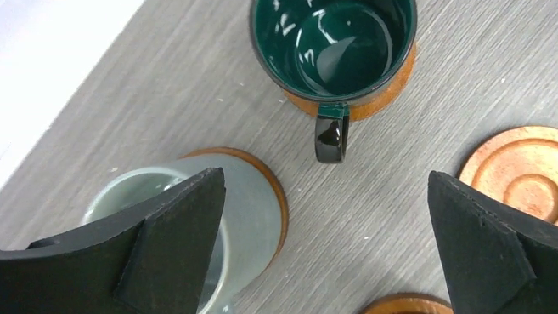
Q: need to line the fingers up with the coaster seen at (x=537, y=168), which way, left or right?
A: Right, no doubt.
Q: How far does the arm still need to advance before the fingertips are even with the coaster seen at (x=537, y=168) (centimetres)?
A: About 6.3 cm.
